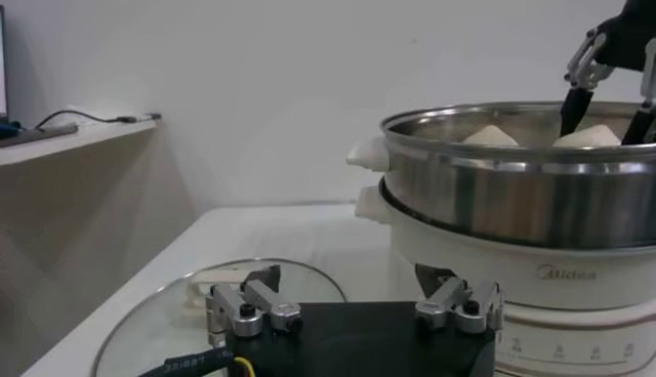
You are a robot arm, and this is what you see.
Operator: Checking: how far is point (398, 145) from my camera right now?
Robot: It's 30.9 cm away.
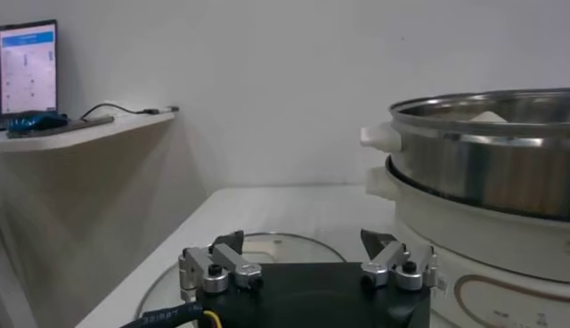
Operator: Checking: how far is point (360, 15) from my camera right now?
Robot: It's 61.6 cm away.
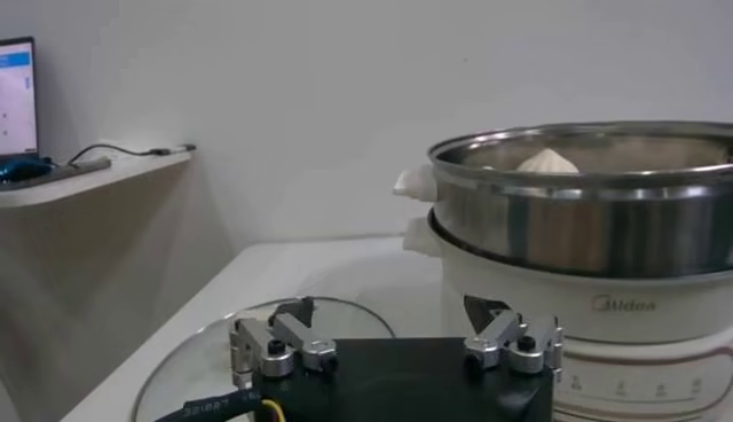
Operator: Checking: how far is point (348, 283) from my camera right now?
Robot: It's 60.2 cm away.
